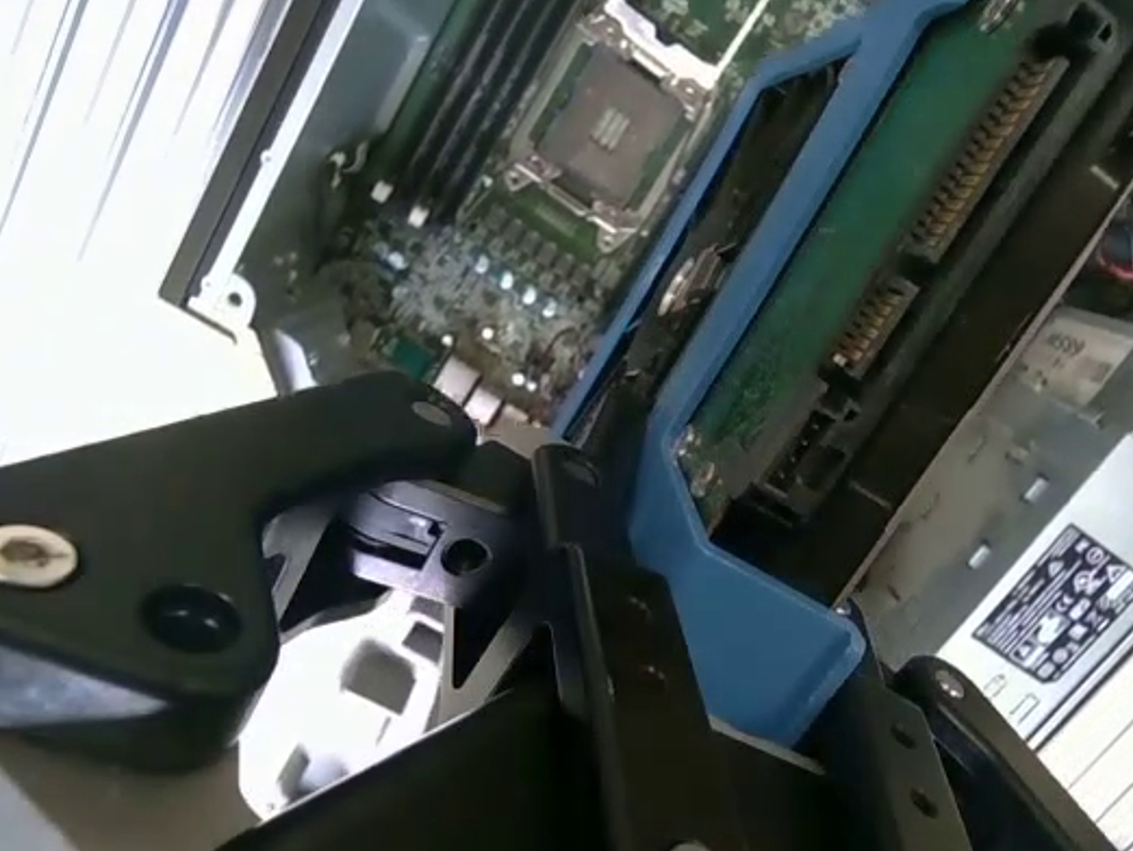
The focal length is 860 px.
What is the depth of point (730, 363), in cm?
14.2
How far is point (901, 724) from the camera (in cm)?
10.5
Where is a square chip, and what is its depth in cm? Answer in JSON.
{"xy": [613, 135], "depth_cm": 43.8}
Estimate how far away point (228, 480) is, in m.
0.083
